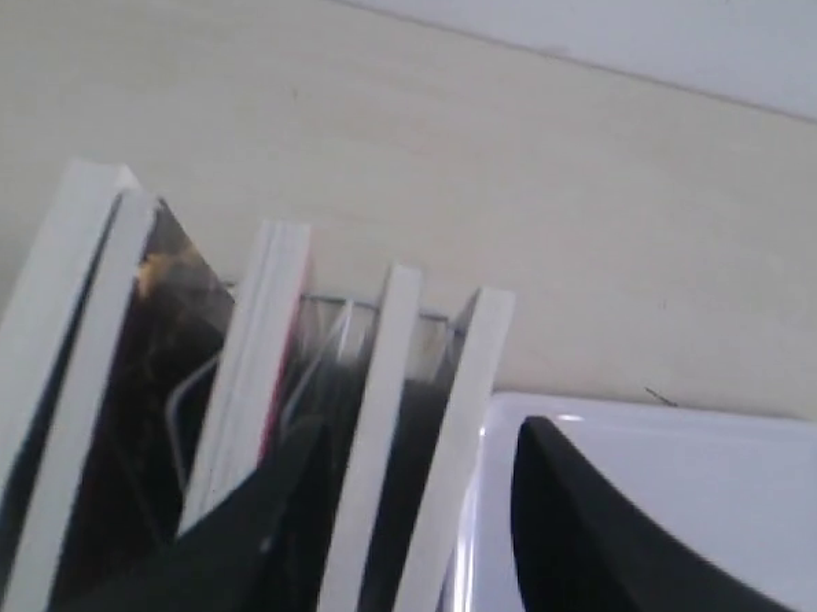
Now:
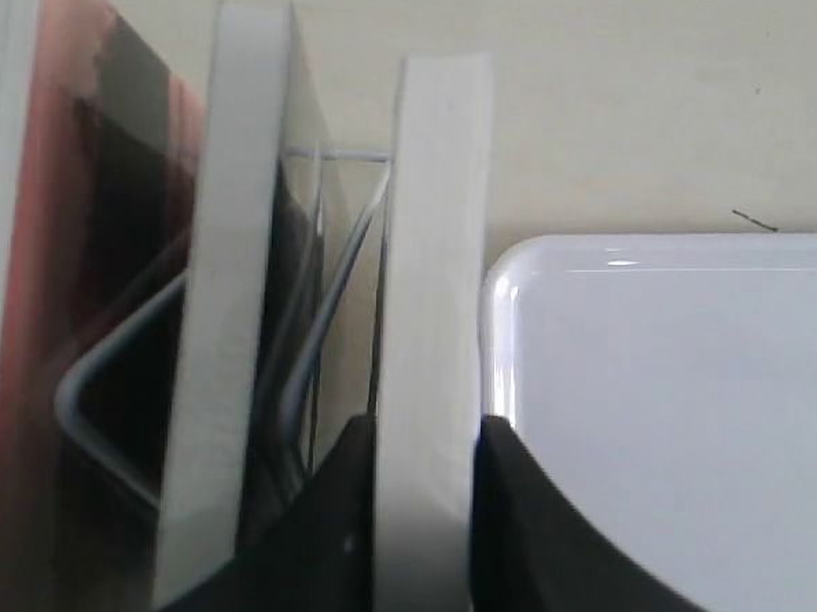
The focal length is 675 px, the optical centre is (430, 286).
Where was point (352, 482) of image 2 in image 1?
on the gripper
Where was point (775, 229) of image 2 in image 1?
[676, 405]
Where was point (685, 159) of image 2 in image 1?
[614, 347]
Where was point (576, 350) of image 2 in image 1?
hidden
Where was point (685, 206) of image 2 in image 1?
[613, 381]
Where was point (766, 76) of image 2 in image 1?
[672, 295]
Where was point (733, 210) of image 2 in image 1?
[646, 388]
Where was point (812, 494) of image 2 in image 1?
out of view
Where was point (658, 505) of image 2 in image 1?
out of view
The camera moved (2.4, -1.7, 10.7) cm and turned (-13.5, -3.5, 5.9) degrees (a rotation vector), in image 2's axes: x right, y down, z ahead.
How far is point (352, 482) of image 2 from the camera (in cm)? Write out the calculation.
Same point in image 1: it moves with the camera, so can't triangulate
Estimated depth ≈ 8.9 cm
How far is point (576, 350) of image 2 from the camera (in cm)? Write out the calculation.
Same point in image 1: hidden, so can't triangulate
Estimated depth ≈ 30.3 cm
